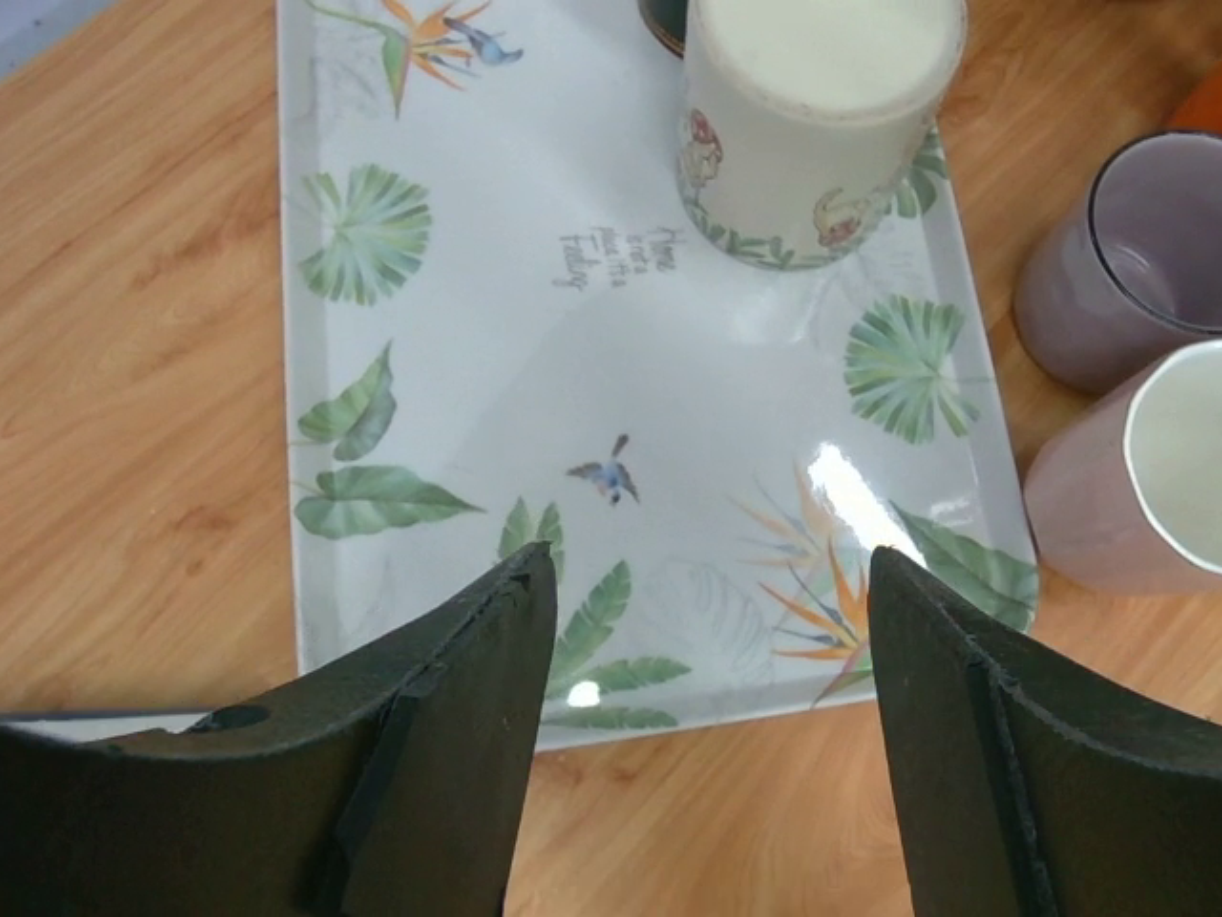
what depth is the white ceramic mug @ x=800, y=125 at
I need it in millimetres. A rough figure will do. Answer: 290 mm
